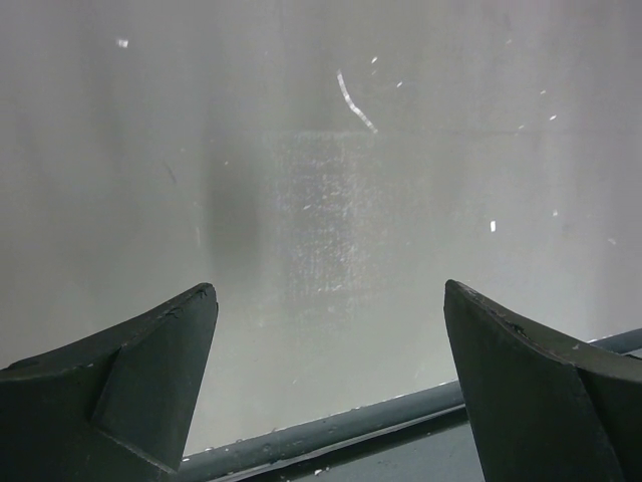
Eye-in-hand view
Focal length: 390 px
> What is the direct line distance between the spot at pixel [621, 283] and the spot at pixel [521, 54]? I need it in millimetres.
230 mm
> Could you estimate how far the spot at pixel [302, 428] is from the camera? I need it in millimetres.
259 mm
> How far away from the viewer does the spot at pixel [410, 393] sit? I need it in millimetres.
286 mm
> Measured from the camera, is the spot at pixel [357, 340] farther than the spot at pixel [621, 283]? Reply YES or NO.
NO
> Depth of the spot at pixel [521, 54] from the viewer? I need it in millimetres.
260 mm
